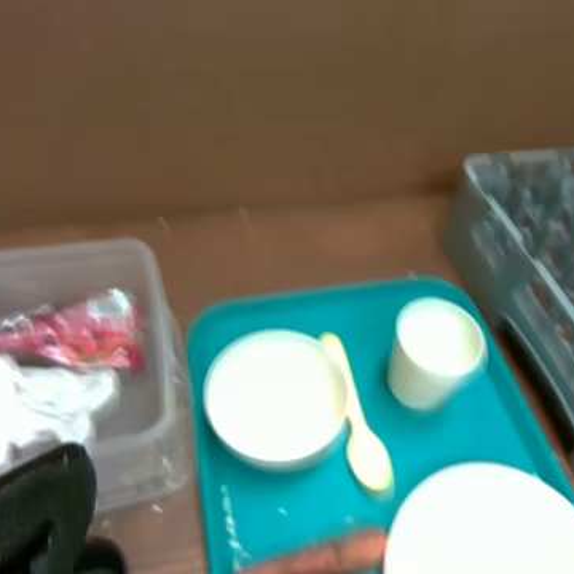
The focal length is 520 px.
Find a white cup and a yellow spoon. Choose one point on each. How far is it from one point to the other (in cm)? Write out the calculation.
White cup: at (445, 332), depth ≈ 46.5 cm
Yellow spoon: at (367, 452), depth ≈ 44.0 cm
Difference in the image plane ≈ 12.2 cm
Depth difference = 46.5 - 44.0 = 2.5 cm
Distance = √(difference in the image plane² + depth difference²) = √(12.2² + 2.5²) = 12.5 cm
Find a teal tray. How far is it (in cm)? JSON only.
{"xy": [271, 512], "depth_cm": 40.8}
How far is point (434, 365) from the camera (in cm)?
46.3
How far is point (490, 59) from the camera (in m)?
0.57
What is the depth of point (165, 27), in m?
0.45
